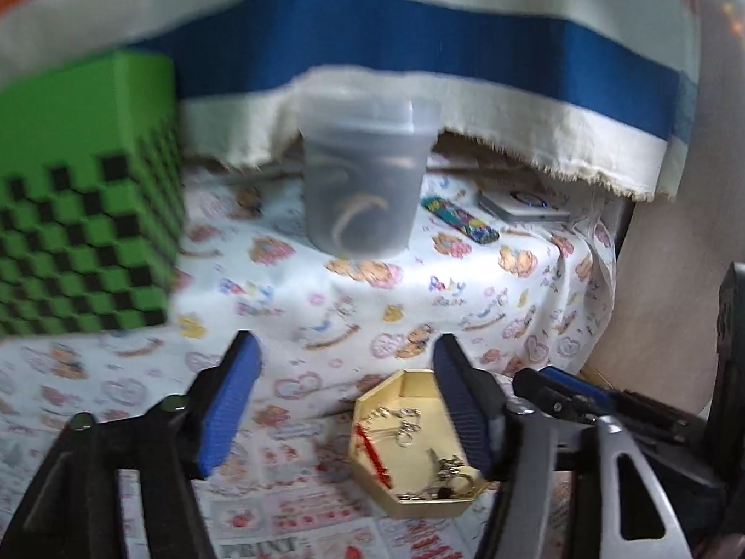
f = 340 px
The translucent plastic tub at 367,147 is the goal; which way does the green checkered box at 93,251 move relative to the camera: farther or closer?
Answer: farther
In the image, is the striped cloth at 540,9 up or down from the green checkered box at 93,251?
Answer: up
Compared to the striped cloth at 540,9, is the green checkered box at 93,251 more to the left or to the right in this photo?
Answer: left
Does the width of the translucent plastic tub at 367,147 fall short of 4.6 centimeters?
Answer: Nope.
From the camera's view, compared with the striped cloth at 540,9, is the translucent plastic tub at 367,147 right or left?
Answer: left
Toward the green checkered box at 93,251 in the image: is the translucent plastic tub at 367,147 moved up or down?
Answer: down
